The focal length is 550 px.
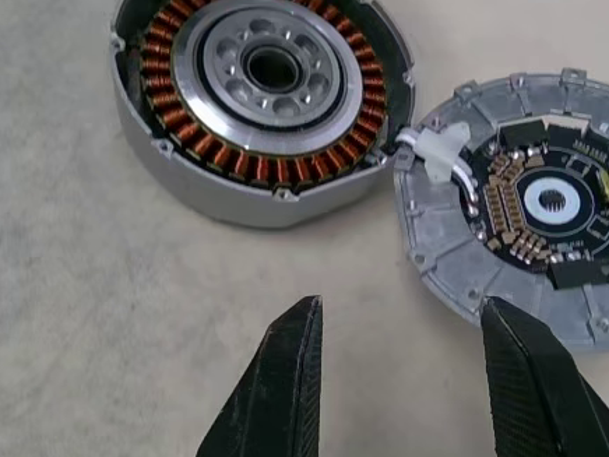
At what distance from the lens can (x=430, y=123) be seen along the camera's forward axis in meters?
0.158

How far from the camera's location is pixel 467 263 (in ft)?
0.447

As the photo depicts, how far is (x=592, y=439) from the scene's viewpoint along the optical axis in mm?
65

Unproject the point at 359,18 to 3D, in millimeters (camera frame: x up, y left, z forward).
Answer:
(67, -18, 177)

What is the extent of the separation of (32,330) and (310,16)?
11.7 centimetres

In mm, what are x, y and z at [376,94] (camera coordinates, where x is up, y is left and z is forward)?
(40, -22, 166)

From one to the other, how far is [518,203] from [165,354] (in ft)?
0.333

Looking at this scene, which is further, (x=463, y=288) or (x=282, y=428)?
(x=463, y=288)

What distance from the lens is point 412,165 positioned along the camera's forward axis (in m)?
0.151

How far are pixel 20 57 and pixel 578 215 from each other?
16.8 centimetres

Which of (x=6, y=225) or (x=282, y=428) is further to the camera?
(x=6, y=225)

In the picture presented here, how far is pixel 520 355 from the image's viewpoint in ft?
0.257

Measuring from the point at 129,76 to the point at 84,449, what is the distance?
0.098m

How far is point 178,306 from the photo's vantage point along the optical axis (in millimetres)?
152

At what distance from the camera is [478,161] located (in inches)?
6.00

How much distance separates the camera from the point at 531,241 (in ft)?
0.457

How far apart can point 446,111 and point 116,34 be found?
0.095m

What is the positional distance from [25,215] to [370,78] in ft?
0.345

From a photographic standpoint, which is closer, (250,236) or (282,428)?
(282,428)

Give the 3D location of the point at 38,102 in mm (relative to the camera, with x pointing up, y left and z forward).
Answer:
(37, 78, 168)

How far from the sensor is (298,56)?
16.4 cm
